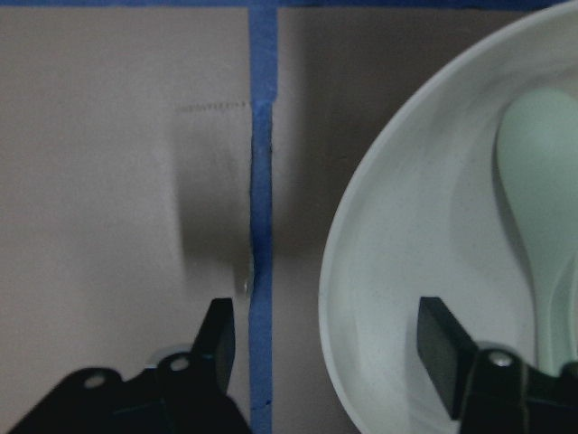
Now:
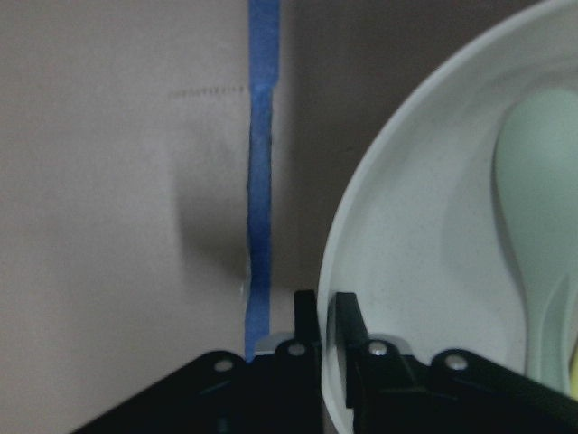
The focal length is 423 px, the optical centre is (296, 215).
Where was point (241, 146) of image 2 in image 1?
[244, 156]
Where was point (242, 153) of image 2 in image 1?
[245, 161]
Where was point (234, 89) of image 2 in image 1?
[237, 104]
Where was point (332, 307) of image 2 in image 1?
moved
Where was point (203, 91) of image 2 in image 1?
[210, 107]
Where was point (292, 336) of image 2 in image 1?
on the gripper
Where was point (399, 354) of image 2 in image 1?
on the gripper
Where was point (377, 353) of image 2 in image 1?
on the gripper
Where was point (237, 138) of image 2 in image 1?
[240, 148]
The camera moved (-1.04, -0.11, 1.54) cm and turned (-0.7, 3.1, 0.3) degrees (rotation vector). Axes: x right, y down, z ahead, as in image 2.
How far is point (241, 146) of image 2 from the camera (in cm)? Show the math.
Match in image 1: (244, 156)
Lens distortion: small
With the camera's turn undone = (244, 156) rotated by (0.7, -3.1, -0.3) degrees = (220, 151)
Disparity in x = 220 − 241 = -21 px
Pixels from centre = 220 − 296 = -76 px
Depth = (focal length × move right − pixels from centre × move ahead) / disparity = (423 × (-1.04) − (-76) × 1.54) / (-21) = (-439.92 − (-117.04)) / (-21) = -322.88 / (-21) = 15.4 cm
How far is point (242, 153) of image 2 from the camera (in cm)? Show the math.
Match in image 1: (245, 161)
Lens distortion: small
With the camera's turn undone = (245, 161) rotated by (0.7, -3.1, -0.3) degrees = (221, 156)
Disparity in x = 221 − 242 = -21 px
Pixels from centre = 221 − 296 = -75 px
Depth = (focal length × move right − pixels from centre × move ahead) / disparity = (423 × (-1.04) − (-75) × 1.54) / (-21) = (-439.92 − (-115.5)) / (-21) = -324.42 / (-21) = 15.4 cm
